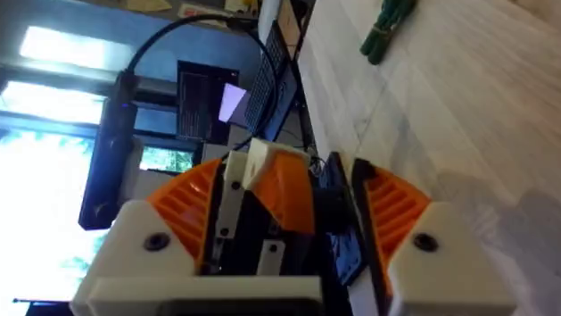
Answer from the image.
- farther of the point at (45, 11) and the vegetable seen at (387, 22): the point at (45, 11)
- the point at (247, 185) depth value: 0.24 meters
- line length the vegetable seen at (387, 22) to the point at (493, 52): 0.17 meters
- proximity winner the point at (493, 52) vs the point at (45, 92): the point at (493, 52)
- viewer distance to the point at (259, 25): 3.04 meters
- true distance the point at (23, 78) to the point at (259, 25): 2.32 meters
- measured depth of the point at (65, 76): 3.21 meters
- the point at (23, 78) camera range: 3.14 meters
